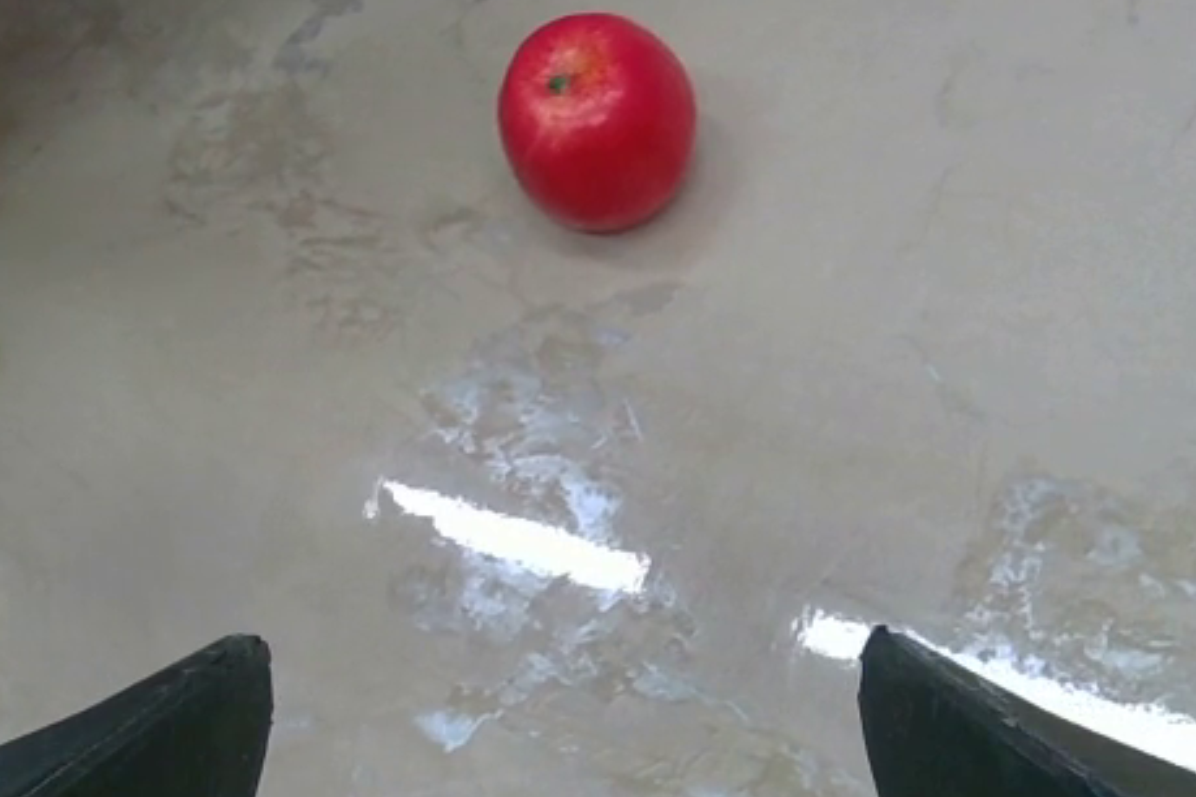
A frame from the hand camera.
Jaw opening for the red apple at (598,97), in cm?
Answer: 7 cm
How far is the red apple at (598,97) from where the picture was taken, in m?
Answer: 0.37 m
